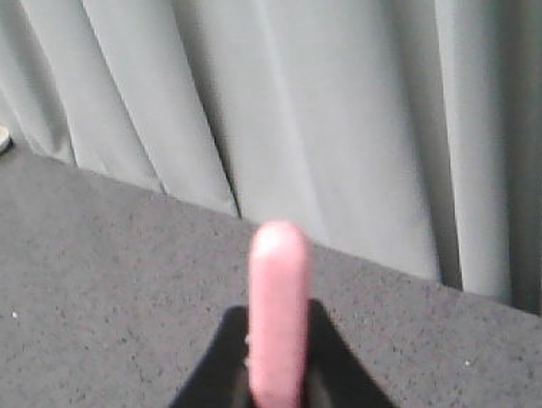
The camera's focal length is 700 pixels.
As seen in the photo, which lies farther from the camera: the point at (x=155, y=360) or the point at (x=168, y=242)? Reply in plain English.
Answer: Ranking the point at (x=155, y=360) and the point at (x=168, y=242) by depth, the farther comes out as the point at (x=168, y=242).
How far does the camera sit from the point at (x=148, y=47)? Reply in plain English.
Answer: The estimated depth of the point at (x=148, y=47) from the camera is 22.0in.
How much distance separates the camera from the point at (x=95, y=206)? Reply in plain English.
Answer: From the lens, the point at (x=95, y=206) is about 27.4in away.
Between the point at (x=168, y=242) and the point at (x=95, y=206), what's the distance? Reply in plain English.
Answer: Taking depth into account, the point at (x=168, y=242) and the point at (x=95, y=206) are 4.3in apart.
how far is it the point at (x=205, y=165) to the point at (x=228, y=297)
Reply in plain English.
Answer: The direct distance between the point at (x=205, y=165) and the point at (x=228, y=297) works out to 4.8in.
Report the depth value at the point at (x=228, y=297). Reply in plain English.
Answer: The estimated depth of the point at (x=228, y=297) from the camera is 22.2in.
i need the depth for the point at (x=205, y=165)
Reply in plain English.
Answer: The point at (x=205, y=165) lies at roughly 24.3in from the camera.
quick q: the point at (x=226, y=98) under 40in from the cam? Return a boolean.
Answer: True
